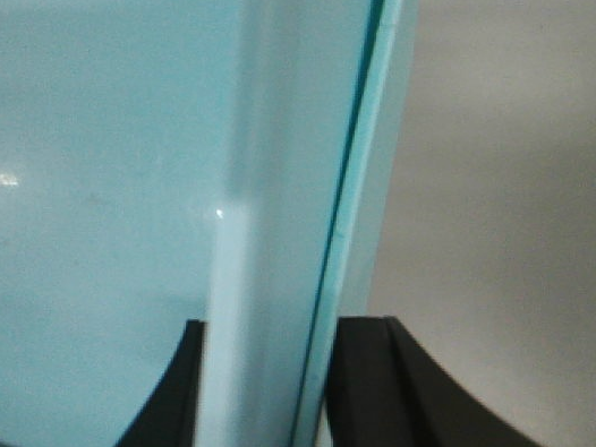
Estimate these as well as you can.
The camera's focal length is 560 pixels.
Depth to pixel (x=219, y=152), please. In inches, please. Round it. ~7in
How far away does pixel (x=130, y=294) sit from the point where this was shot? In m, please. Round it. ~0.19m
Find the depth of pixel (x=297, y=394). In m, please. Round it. ~0.10m
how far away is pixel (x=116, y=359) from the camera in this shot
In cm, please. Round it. ~20cm
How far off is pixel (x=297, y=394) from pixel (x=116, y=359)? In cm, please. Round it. ~12cm
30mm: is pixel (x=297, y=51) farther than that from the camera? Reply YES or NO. YES
